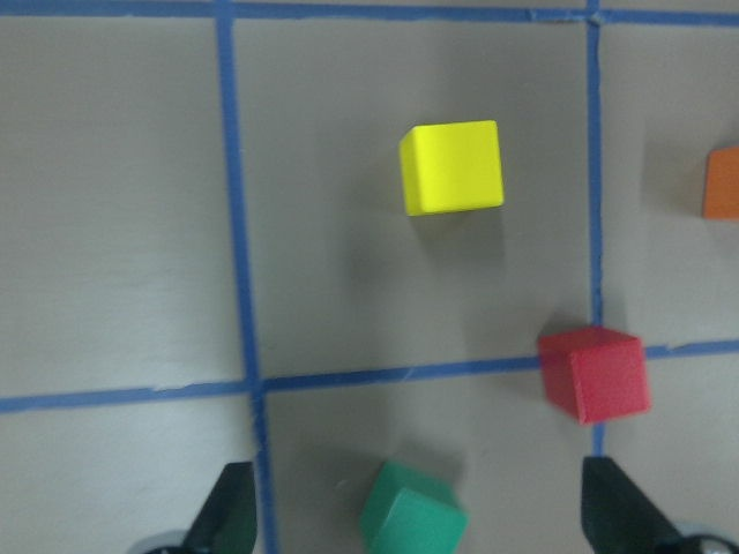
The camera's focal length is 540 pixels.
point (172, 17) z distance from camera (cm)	38
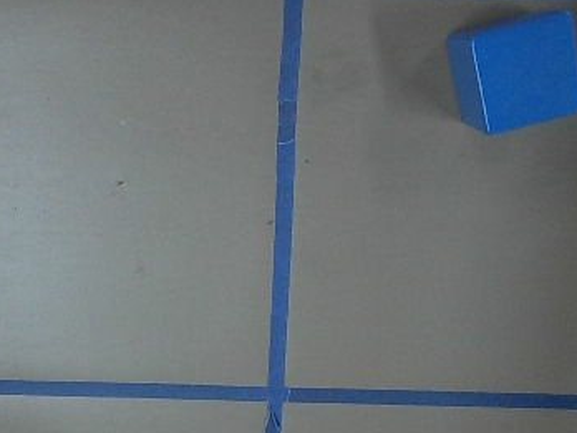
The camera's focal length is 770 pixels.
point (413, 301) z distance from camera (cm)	46
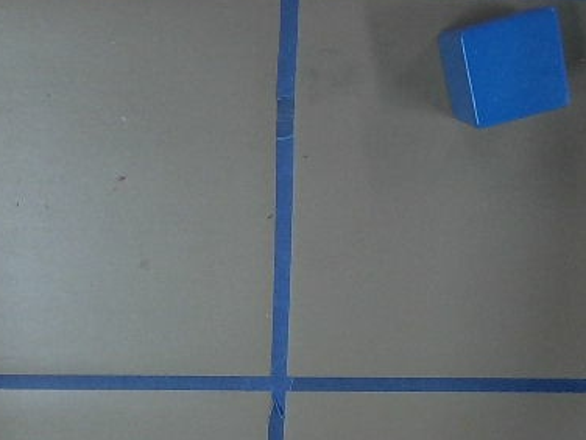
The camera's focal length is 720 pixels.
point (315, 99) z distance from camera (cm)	42
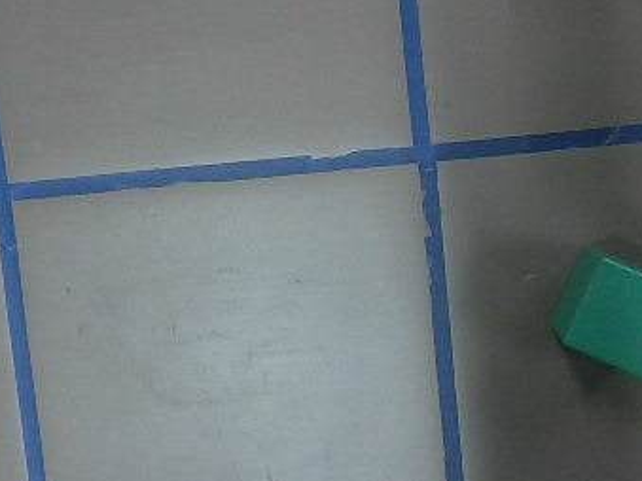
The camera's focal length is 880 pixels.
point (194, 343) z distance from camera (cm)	51
